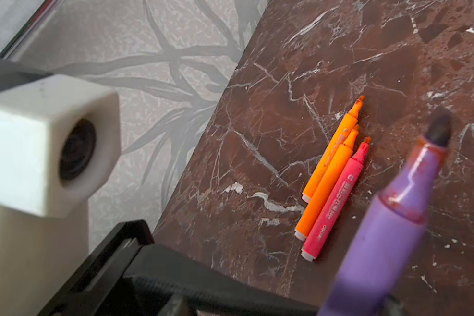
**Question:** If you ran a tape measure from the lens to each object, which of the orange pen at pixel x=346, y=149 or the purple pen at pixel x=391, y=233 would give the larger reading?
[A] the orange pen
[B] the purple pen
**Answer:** [A]

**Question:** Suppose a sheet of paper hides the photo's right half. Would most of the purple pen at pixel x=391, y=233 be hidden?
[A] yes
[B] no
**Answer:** [A]

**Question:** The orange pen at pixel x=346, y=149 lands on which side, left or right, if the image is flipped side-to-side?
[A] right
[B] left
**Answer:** [B]

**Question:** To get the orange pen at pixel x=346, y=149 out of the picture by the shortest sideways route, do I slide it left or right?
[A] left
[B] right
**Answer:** [B]

